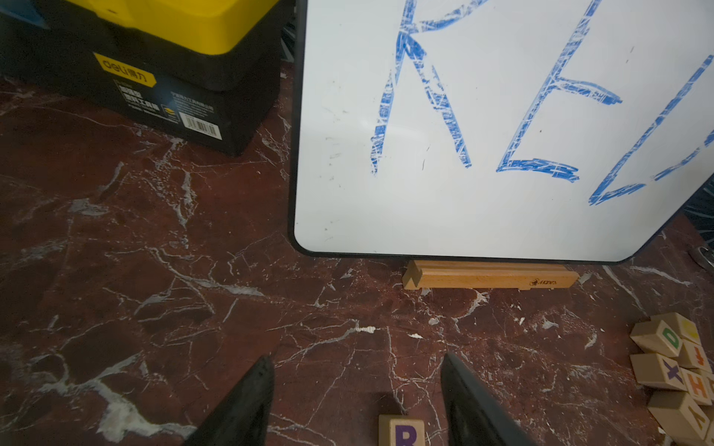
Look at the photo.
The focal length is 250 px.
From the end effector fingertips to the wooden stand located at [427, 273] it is 150 mm.
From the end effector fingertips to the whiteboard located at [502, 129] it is 183 mm.
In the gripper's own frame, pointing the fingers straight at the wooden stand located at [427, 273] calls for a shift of 65 mm to the right and 55 mm down.
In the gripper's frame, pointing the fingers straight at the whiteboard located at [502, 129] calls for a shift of 109 mm to the right and 62 mm up.
